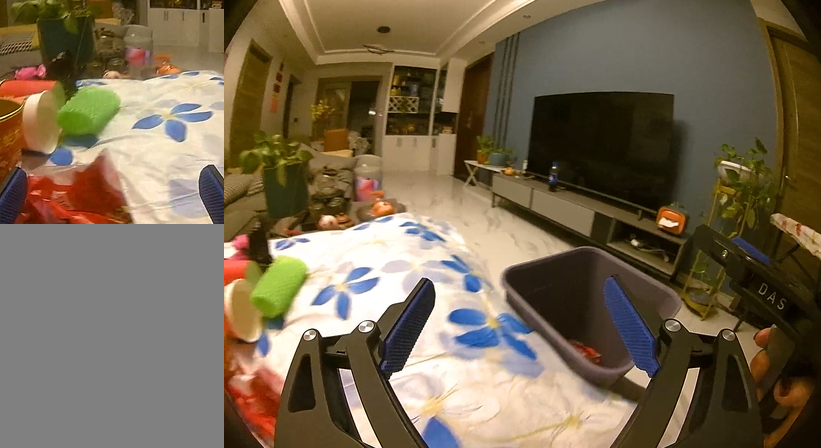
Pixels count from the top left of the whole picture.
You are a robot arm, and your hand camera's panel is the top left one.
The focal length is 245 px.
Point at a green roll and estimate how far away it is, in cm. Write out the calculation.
Position in the image: (88, 112)
Endpoints: (69, 98), (104, 128)
Apparent size = √((104 − 69)² + (128 − 98)²) = 46 px
Real size ≈ 6.0 cm
Depth = focal length × real size ÷ apparent size = 245 × 6.0 ÷ 46 = 32.0 cm
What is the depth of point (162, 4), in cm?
467.2
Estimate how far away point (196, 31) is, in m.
4.702
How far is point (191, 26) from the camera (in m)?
4.690
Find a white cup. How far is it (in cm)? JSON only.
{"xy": [42, 125], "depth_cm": 25.5}
